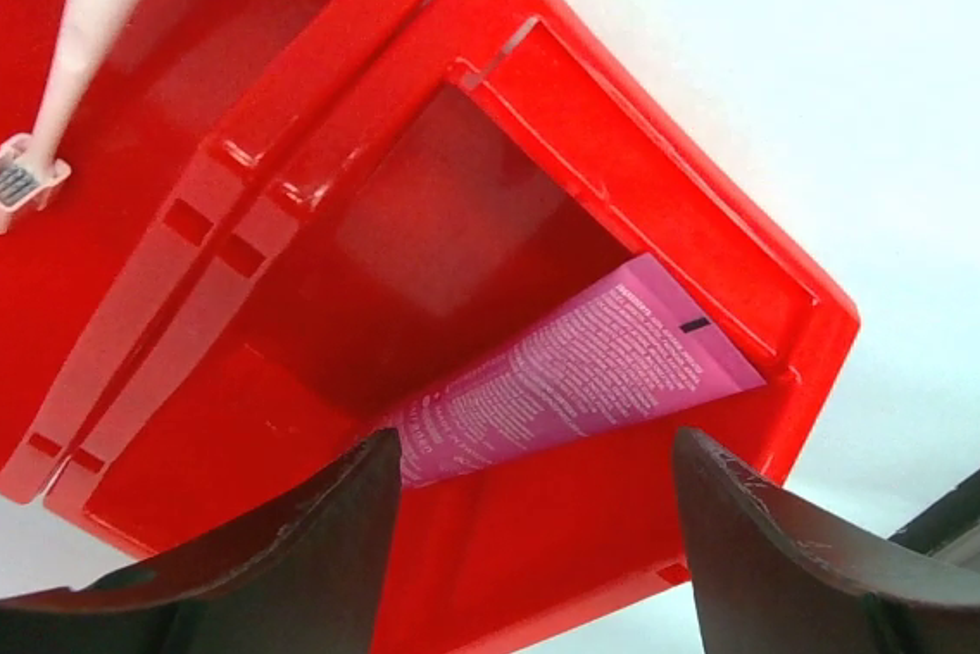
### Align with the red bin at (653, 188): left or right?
Confirmed: right.

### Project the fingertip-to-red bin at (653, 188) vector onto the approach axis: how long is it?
I'd say 0.027 meters.

